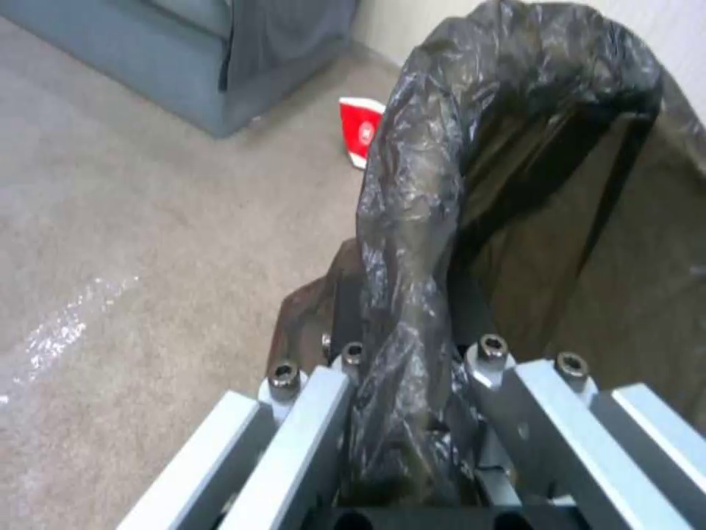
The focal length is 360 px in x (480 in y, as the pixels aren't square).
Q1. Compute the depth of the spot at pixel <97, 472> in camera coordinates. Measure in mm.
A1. 365

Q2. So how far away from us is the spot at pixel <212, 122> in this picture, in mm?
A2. 738

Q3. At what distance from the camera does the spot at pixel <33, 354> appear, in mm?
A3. 417

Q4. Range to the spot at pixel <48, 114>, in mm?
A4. 670

